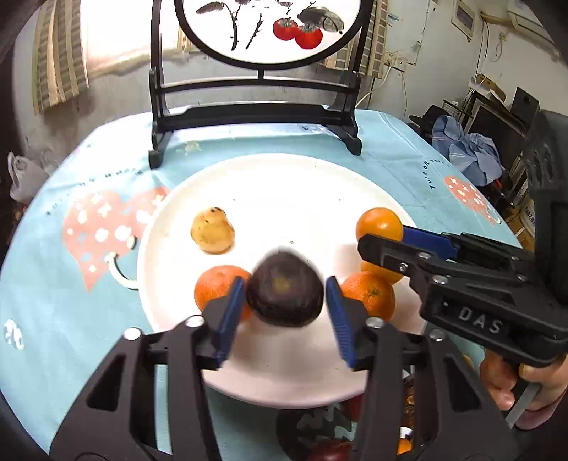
1. Before the grasp: does the pale yellow fruit at pixel 212,231 fit within a 5.6 cm grip aperture? Return a boolean.
true
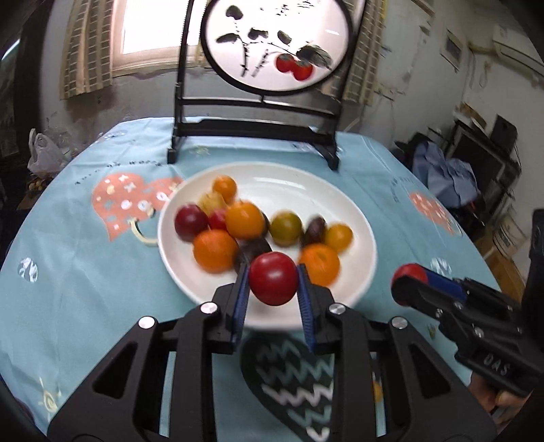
2. Before the grasp: does one of the oranges fit within a 6 cm grip aperture? Return a boolean.
true
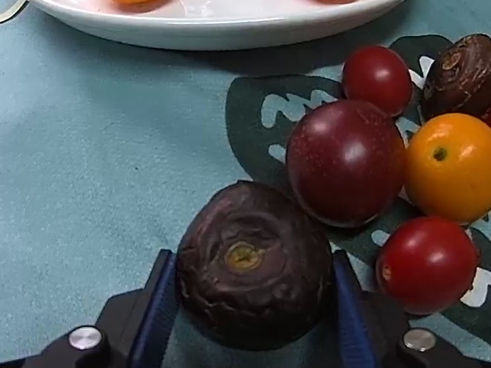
3. Before the grasp: does the dark wrinkled passion fruit fit within a 1.8 cm grip aperture? Return a boolean.
false
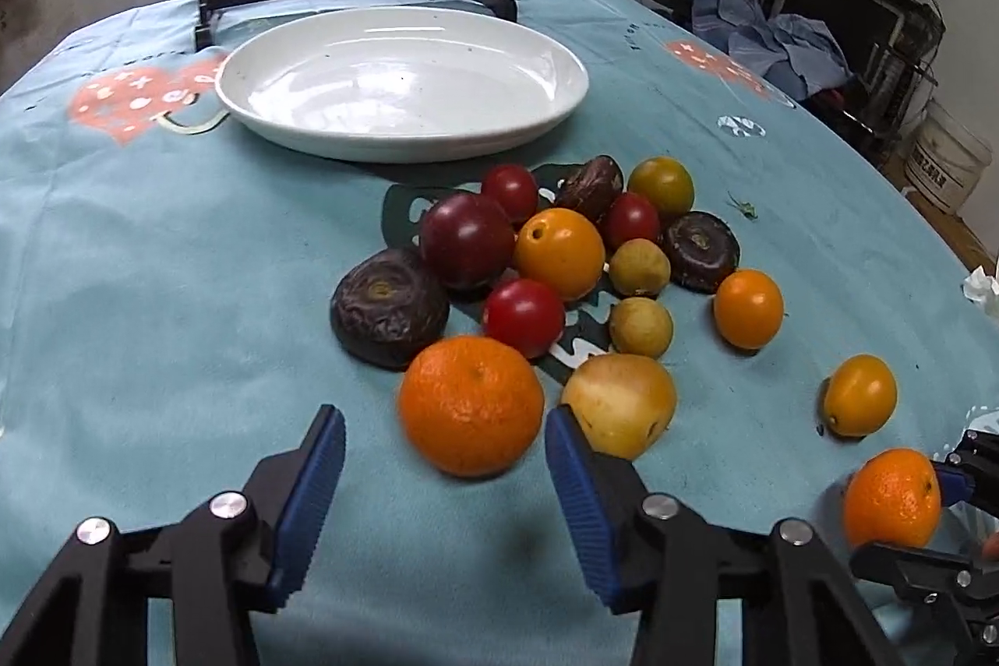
4. Before the grasp: does the mandarin fit within a 7 cm grip aperture? Return a boolean.
true
